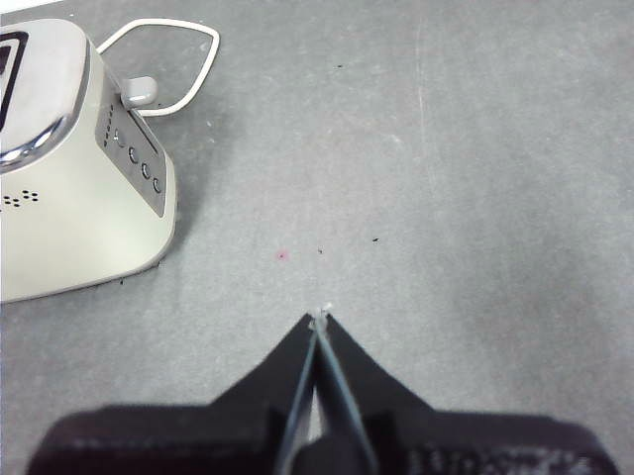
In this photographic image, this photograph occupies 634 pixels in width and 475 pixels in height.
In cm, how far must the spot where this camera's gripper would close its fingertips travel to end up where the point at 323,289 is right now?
26.8

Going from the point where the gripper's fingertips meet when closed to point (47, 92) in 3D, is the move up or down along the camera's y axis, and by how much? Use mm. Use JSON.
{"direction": "up", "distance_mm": 123}

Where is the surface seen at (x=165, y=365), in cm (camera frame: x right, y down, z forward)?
(-13.7, 11.2, 38.6)

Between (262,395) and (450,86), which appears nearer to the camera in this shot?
(262,395)

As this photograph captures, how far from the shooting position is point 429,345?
0.364 m

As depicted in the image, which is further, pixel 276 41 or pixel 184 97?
pixel 276 41

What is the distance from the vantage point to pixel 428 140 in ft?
1.524

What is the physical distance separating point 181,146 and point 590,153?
1.391 feet

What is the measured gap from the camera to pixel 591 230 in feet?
1.289

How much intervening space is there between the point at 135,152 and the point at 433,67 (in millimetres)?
339

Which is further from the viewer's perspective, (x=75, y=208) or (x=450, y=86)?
(x=450, y=86)

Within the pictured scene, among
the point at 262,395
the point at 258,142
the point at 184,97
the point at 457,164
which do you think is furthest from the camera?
the point at 184,97

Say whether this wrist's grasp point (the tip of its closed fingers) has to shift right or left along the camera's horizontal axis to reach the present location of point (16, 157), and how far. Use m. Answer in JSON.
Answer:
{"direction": "left", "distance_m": 0.195}

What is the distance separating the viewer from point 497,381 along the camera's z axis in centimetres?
34.5

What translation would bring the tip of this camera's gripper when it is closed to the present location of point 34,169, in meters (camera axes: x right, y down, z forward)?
(-0.188, -0.069, 0.157)

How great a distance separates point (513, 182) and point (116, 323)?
393 millimetres

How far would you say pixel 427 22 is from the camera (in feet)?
1.811

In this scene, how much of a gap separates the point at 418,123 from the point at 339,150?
0.294ft

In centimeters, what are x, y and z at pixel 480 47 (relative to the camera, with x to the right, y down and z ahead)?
(18.0, -21.8, 51.8)

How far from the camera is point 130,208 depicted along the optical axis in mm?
366

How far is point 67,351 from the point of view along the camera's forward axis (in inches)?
15.91

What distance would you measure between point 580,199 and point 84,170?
411 millimetres

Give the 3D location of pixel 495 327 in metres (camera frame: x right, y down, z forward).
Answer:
(0.139, 0.074, 0.365)

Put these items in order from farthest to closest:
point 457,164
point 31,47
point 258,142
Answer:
point 258,142, point 457,164, point 31,47

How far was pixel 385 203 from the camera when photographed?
0.435 meters

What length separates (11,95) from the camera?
0.304 m

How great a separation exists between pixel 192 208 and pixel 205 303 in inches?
4.29
